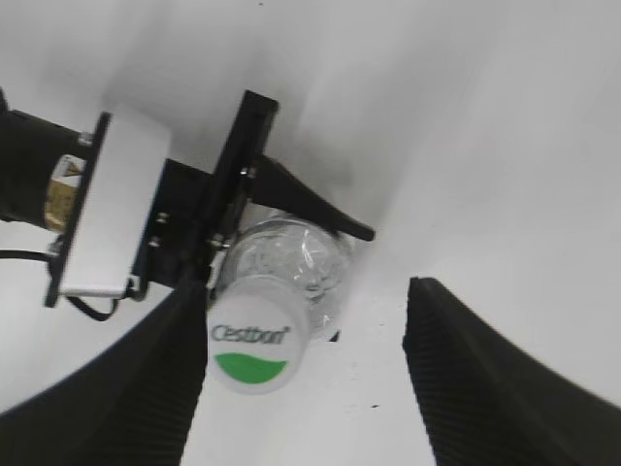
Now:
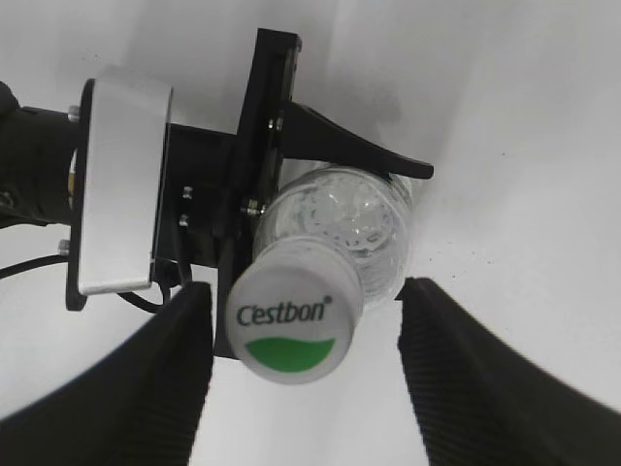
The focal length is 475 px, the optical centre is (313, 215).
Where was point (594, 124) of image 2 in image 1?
[505, 215]
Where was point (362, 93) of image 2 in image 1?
[323, 156]
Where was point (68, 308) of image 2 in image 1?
[45, 304]
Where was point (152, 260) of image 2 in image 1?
[131, 274]
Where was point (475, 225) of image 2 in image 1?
[402, 284]
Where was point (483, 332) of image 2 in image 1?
on the gripper
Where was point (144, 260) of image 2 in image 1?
[122, 273]
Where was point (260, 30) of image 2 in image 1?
[247, 92]
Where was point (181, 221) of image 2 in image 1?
[152, 242]
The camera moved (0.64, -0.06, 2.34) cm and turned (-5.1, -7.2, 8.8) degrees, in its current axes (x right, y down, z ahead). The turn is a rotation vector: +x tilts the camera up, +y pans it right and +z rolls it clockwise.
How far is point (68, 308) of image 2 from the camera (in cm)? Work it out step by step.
Match in image 1: (45, 304)
Lens distortion: small
With the camera's turn undone = (45, 304) rotated by (5.1, 7.2, -8.8) degrees = (134, 290)
Parallax in x = 134 - 68 = 66 px
Pixels from centre = 134 - 313 = -179 px
Depth = (focal length · move right - pixels from centre · move ahead) / parallax = (475 · 0.64 - (-179) · 2.34) / 66 = (304 - (-418.86)) / 66 = 722.86 / 66 = 11.0 cm
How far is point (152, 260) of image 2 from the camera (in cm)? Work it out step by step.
Match in image 1: (131, 274)
Lens distortion: small
With the camera's turn undone = (131, 274) rotated by (5.1, 7.2, -8.8) degrees = (205, 252)
Parallax in x = 205 - 152 = 53 px
Pixels from centre = 205 - 313 = -108 px
Depth = (focal length · move right - pixels from centre · move ahead) / parallax = (475 · 0.64 - (-108) · 2.34) / 53 = (304 - (-252.72)) / 53 = 556.72 / 53 = 10.5 cm
